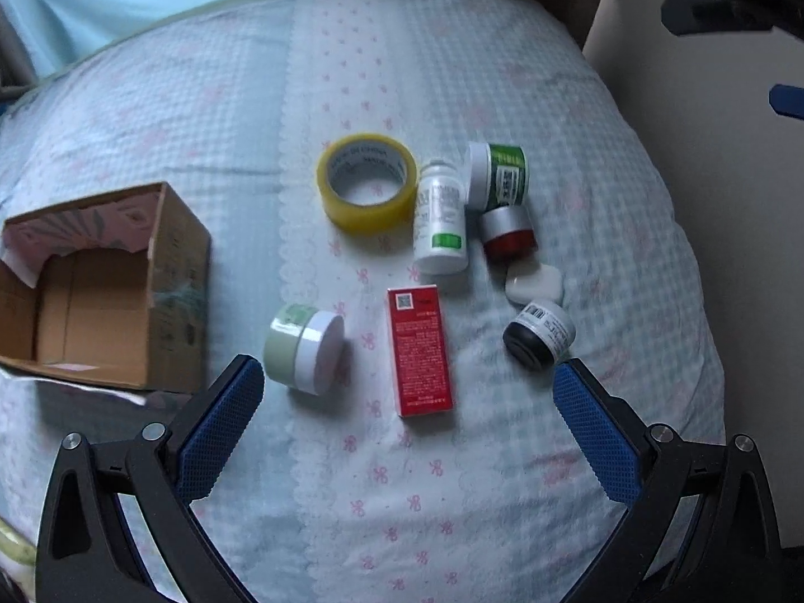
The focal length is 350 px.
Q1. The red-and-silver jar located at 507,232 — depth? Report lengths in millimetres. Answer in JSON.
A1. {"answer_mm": 290}

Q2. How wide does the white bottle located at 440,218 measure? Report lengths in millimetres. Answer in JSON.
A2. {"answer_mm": 45}

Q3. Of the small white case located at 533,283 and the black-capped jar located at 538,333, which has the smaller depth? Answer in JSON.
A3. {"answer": "black-capped jar"}

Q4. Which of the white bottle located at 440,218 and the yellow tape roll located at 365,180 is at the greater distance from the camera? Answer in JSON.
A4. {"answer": "yellow tape roll"}

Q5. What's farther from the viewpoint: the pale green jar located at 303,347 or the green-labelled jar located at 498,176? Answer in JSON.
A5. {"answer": "green-labelled jar"}

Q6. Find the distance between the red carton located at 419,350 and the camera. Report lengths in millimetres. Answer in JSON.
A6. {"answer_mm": 255}

